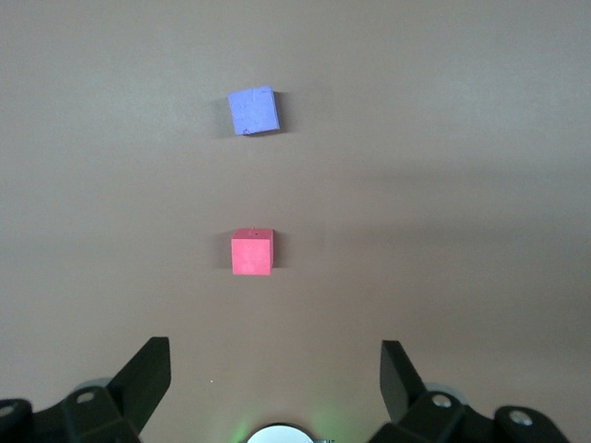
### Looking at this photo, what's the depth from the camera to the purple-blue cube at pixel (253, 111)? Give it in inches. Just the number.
19.9

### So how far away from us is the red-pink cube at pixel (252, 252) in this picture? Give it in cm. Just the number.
55.8

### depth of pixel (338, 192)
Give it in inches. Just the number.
23.3

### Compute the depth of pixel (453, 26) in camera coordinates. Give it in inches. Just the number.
20.8

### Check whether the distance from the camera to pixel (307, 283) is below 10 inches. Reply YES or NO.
NO.

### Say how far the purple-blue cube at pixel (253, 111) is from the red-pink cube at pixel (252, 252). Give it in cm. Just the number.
21.1

